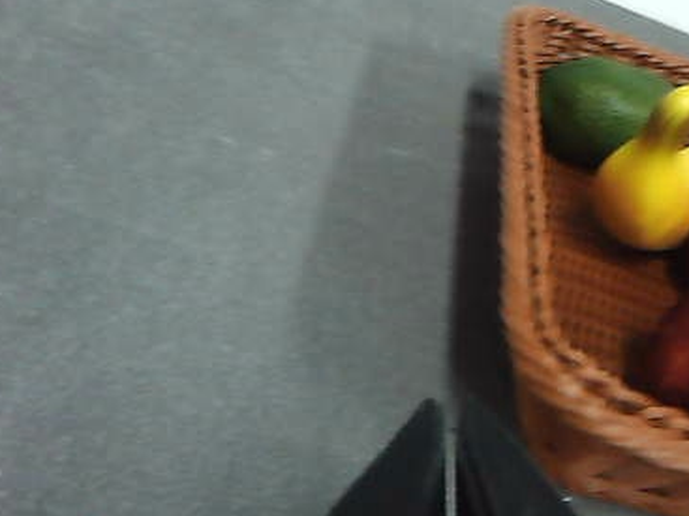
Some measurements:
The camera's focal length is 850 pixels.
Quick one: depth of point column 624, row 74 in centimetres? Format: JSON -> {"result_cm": 41.8}
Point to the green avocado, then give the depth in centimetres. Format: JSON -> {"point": [597, 106], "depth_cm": 40.8}
